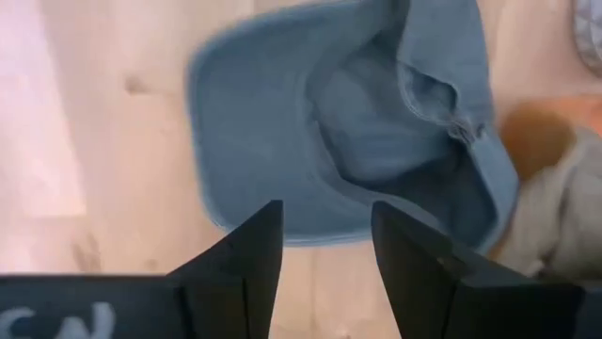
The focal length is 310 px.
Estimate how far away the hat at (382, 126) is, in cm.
21.8
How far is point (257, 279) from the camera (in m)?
0.068
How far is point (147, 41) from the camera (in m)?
0.223
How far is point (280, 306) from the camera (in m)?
0.302
